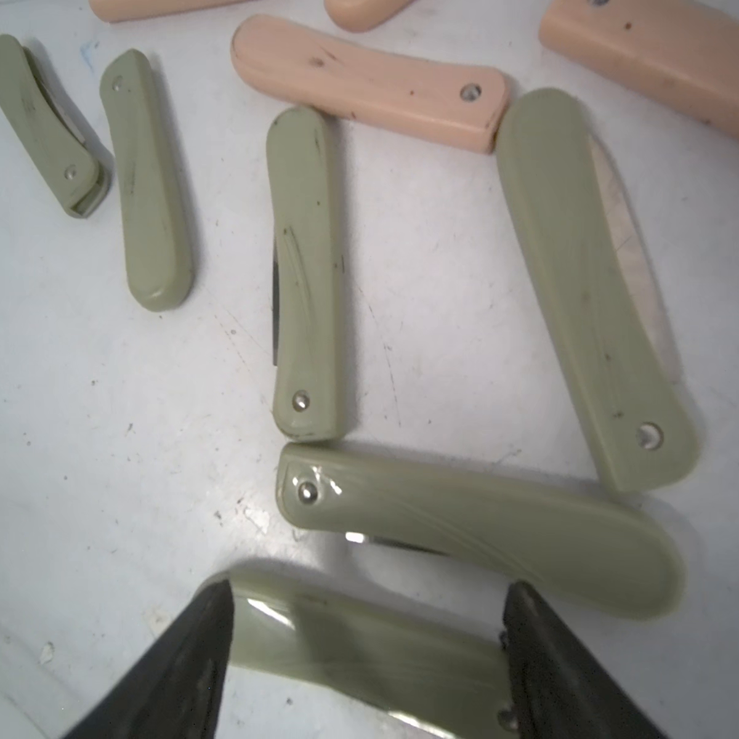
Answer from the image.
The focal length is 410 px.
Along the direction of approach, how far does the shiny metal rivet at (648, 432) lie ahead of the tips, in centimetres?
1.6 centimetres

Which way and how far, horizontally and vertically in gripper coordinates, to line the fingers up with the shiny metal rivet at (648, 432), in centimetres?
right: 6.3 centimetres, up: 3.4 centimetres

